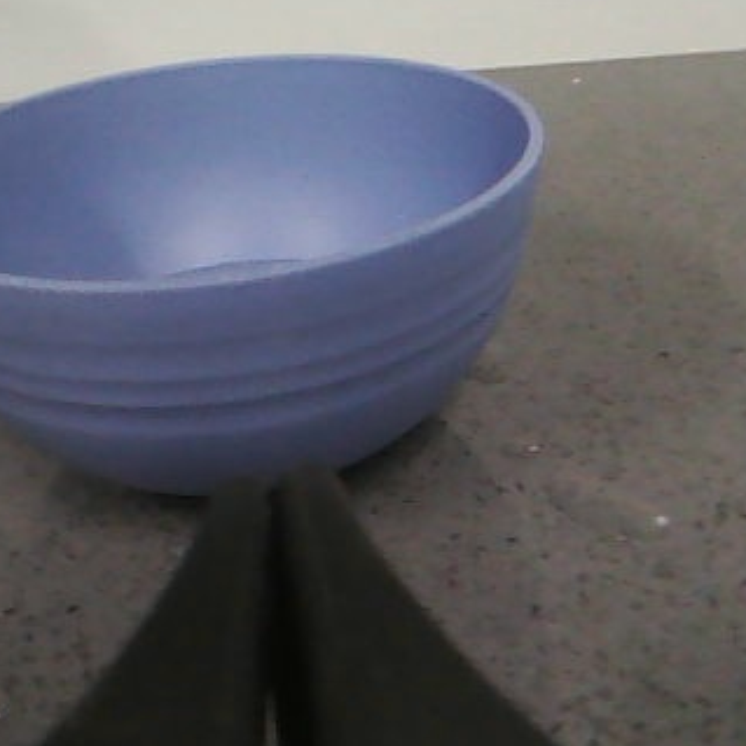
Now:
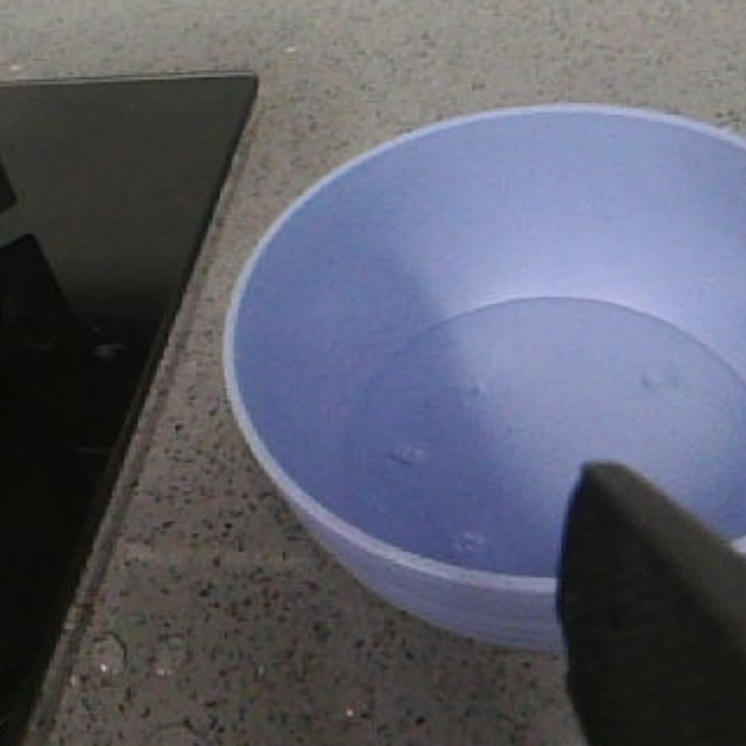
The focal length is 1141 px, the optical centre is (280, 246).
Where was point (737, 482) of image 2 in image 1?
hidden
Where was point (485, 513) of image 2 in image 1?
hidden
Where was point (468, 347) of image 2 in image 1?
hidden
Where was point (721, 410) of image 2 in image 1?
hidden
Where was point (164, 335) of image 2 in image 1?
out of view
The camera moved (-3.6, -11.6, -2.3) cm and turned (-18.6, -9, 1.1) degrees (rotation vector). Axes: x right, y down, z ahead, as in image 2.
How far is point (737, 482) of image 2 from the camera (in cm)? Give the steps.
Match in image 1: hidden, so can't triangulate
Depth: about 28.5 cm
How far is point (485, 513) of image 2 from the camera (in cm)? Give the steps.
Match in image 1: hidden, so can't triangulate
Depth: about 29.6 cm
